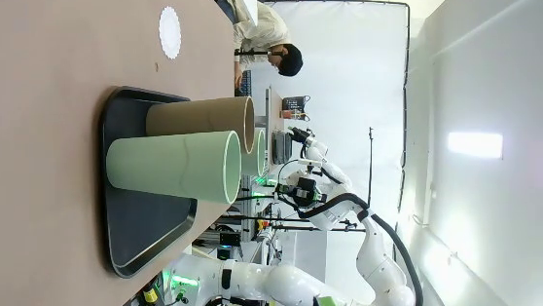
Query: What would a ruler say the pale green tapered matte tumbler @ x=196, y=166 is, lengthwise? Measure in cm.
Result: 16.2
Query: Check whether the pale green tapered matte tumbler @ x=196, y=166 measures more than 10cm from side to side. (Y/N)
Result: N
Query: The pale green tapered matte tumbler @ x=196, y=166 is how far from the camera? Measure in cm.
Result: 37.0
